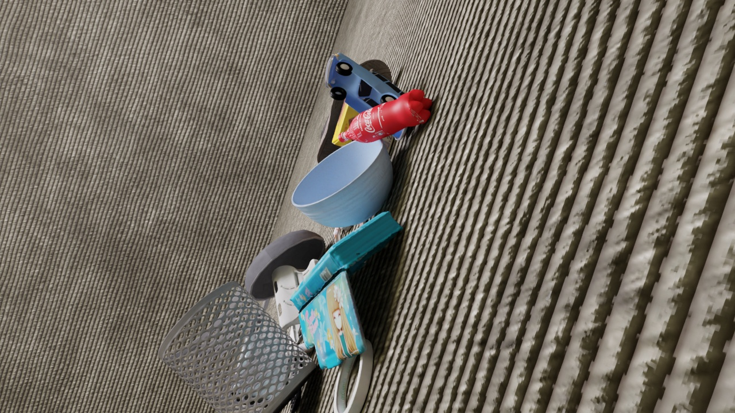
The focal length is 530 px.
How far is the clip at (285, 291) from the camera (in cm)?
92.9
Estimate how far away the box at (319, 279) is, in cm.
66.1
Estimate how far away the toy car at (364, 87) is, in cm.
73.6
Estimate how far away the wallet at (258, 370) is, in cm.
103.2
